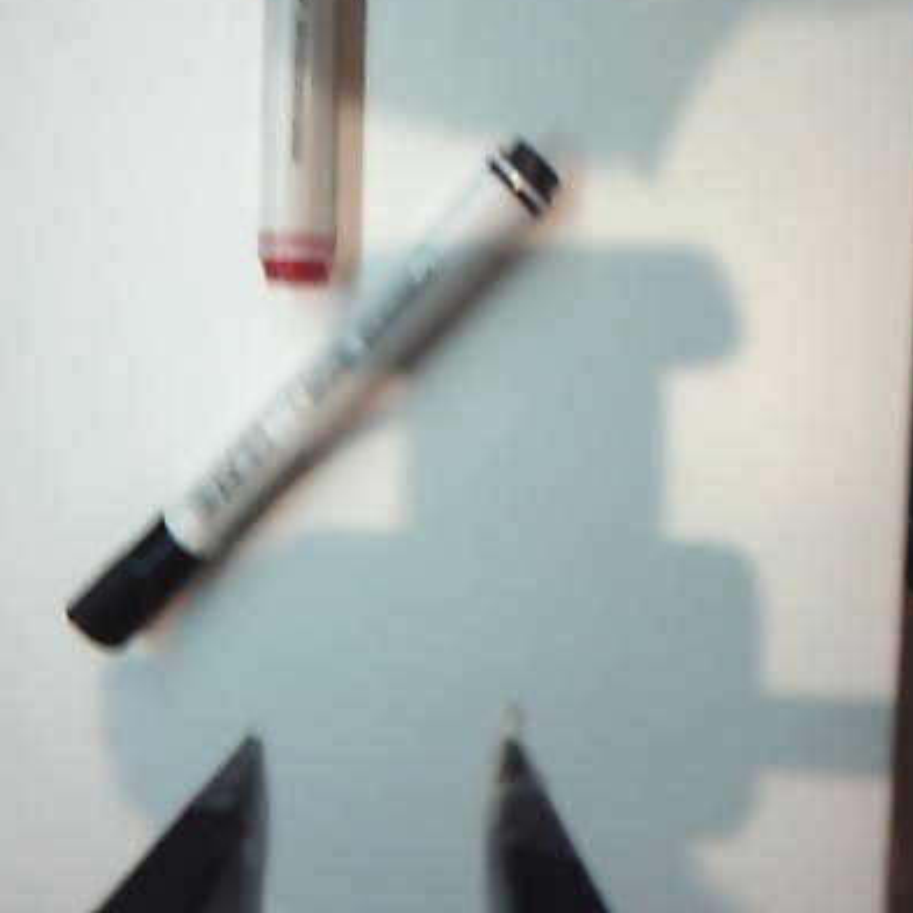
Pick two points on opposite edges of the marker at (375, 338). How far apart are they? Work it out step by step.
Actual size ≈ 14.4 cm
Edges: (95, 639), (542, 160)
Size in pixels = √((542 − 95)² + (639 − 160)²) = 655 px
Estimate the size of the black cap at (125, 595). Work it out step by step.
Actual size ≈ 3.0 cm
Edges: (87, 634), (177, 544)
Size in pixels = √((177 − 87)² + (634 − 544)²) = 127 px
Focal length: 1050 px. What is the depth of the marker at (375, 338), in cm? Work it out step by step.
Distance = focal length × actual size / size in pixels = 1050 × 14.4 / 655 = 23.1 cm
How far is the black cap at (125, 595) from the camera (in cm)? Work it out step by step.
Distance = focal length × actual size / size in pixels = 1050 × 3.0 / 127 = 24.8 cm
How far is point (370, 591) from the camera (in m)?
0.237
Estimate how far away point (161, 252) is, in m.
0.245
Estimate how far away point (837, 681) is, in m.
0.218
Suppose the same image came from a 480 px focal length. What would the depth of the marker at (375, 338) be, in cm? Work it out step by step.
Distance = focal length × actual size / size in pixels = 480 × 14.4 / 655 = 10.6 cm
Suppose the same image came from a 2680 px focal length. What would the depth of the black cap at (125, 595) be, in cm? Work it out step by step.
Distance = focal length × actual size / size in pixels = 2680 × 3.0 / 127 = 63.3 cm
